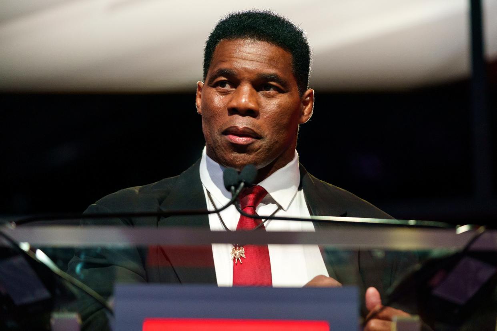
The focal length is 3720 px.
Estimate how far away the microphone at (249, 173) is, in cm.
480.6
